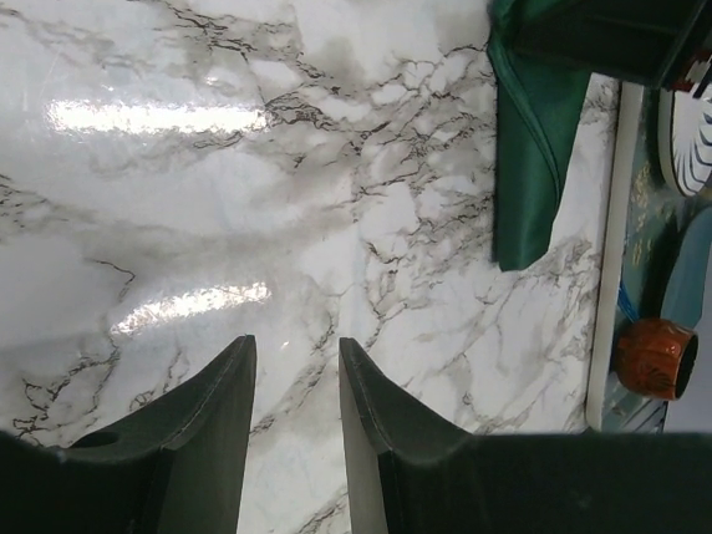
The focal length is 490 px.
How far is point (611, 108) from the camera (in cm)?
40.3
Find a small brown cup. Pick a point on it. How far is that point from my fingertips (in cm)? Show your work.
Where the fingertips would meet: at (296, 348), depth ≈ 14.9 cm
Small brown cup: at (657, 350), depth ≈ 45.9 cm
Ahead = object depth - fingertip depth = 45.9 - 14.9 = 31.0 cm
Right of the fingertips ≈ 33.1 cm
Down from the fingertips ≈ 4.1 cm
Distance = √(ahead² + right² + down²) = √(31.0² + 33.1² + 4.1²) = 45.5 cm
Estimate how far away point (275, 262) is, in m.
0.209
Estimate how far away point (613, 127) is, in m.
0.412
